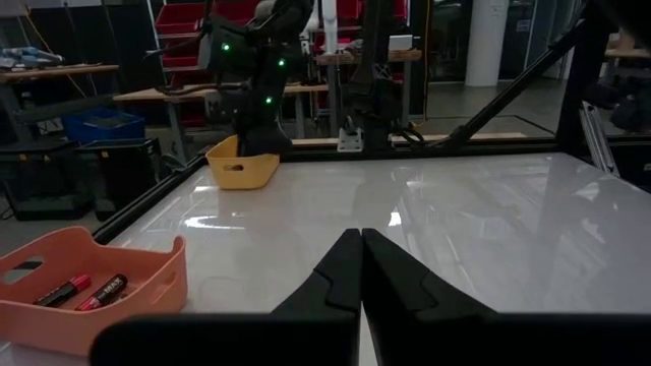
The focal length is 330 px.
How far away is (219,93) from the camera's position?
48.1 centimetres

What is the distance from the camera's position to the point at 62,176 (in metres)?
2.304

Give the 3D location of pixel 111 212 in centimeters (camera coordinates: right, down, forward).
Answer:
(-153.9, 19.1, 232.5)

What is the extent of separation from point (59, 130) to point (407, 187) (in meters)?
3.867

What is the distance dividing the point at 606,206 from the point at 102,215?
108.60 inches

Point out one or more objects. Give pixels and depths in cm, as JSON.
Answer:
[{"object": "orange bin", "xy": [84, 291], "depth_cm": 32.1}]

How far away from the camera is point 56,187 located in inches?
91.79

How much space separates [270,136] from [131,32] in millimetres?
4035

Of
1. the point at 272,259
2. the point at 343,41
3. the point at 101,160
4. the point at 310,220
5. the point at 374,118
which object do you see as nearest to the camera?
the point at 272,259

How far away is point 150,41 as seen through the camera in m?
3.587

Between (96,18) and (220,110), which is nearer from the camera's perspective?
(220,110)

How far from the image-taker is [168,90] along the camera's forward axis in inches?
116.92

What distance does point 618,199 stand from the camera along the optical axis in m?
0.450

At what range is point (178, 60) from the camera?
11.481ft

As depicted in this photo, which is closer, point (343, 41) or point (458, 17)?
point (343, 41)

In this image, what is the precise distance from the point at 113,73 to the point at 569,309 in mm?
4364

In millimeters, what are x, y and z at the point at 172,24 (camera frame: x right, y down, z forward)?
(-1643, -1707, 3456)

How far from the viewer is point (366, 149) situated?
0.661 metres
